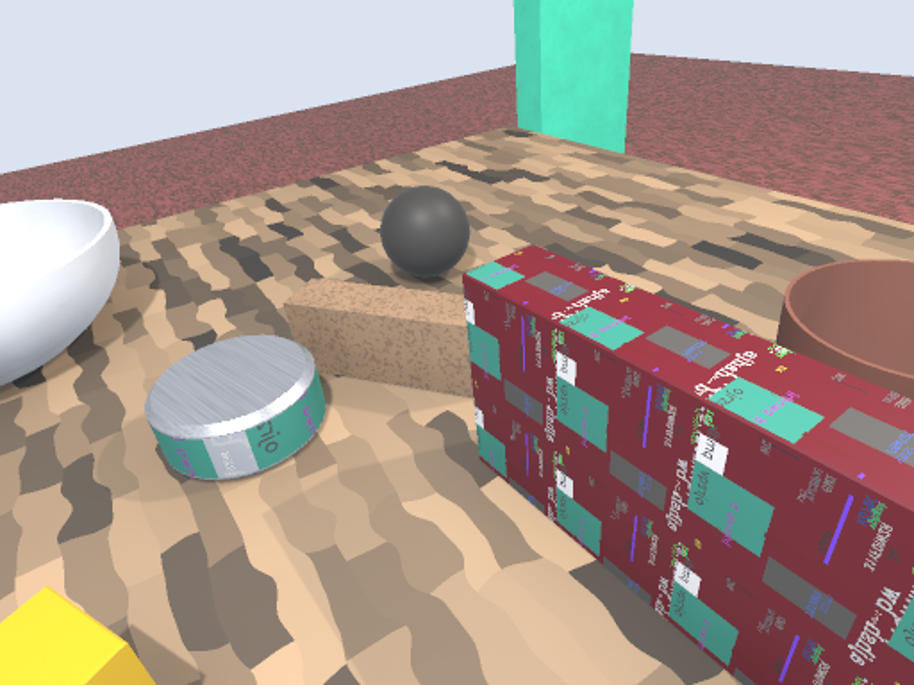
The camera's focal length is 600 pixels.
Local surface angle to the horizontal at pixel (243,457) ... 90 deg
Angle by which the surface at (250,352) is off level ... 0 deg
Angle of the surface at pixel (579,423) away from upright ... 0 deg
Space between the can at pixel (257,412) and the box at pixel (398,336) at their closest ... 0.012 meters
